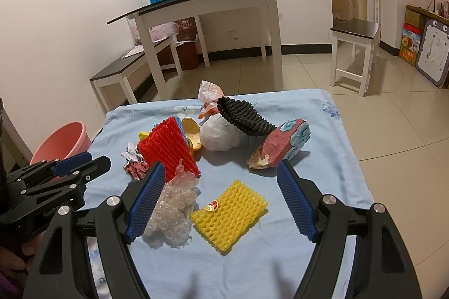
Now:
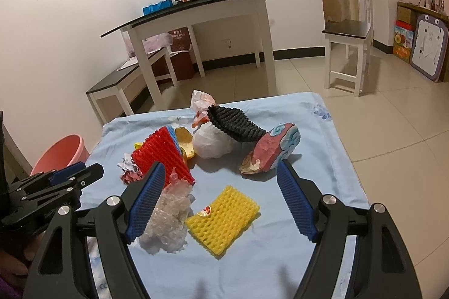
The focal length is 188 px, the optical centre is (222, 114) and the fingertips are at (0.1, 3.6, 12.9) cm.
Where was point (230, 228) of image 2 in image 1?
[237, 224]
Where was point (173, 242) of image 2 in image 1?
[177, 236]
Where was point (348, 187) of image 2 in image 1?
[355, 186]
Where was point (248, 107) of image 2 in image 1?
[256, 100]
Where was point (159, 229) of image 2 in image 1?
[163, 223]
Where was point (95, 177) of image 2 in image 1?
[100, 171]
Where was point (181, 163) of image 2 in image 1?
[188, 155]
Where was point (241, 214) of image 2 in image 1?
[249, 210]
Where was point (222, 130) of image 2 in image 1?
[232, 123]
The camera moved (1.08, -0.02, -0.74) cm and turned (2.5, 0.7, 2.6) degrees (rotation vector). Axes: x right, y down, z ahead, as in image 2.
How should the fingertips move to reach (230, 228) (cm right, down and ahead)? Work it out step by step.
Match in image 1: (237, 224)
Lens distortion: too large to triangulate
Estimated depth ≈ 18.0 cm
Right of the camera ≈ 1.0 cm
Down from the camera ≈ 12.6 cm
Offset = (right, down, depth) - fingertips = (1.0, 12.6, 18.0) - (0.1, 3.6, 12.9) = (0.9, 9.0, 5.1) cm
If I closed now, would that point be between the fingertips? no
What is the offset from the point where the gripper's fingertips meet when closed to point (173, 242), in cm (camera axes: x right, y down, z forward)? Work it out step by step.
Match in image 1: (177, 236)
Lens distortion: too large to triangulate
Estimated depth ≈ 17.3 cm
Right of the camera ≈ -5.6 cm
Down from the camera ≈ 14.6 cm
Offset = (right, down, depth) - fingertips = (-5.6, 14.6, 17.3) - (0.1, 3.6, 12.9) = (-5.7, 11.0, 4.4) cm
If I closed now, would that point be between the fingertips? no
